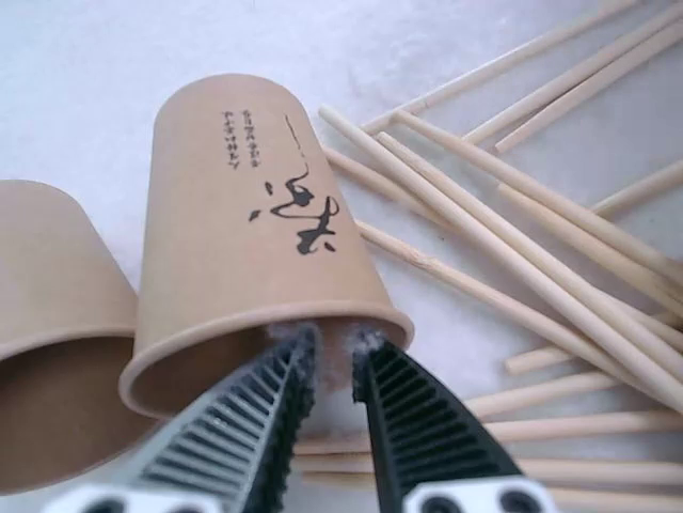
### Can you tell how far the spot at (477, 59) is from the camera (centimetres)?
Maybe 15.5 cm.

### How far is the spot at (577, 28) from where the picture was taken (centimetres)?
Estimated at 14.7 cm.

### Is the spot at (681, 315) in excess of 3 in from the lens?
Yes.

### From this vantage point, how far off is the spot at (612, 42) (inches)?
Its depth is about 5.7 in.

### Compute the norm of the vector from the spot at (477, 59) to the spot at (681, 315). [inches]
Just about 3.7 in.

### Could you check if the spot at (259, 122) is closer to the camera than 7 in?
Yes.

